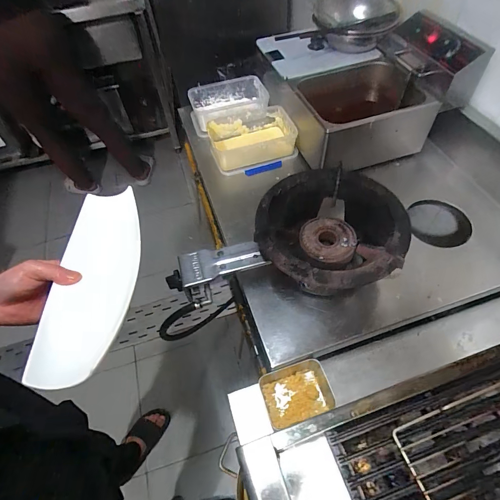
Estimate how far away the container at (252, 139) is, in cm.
104.8
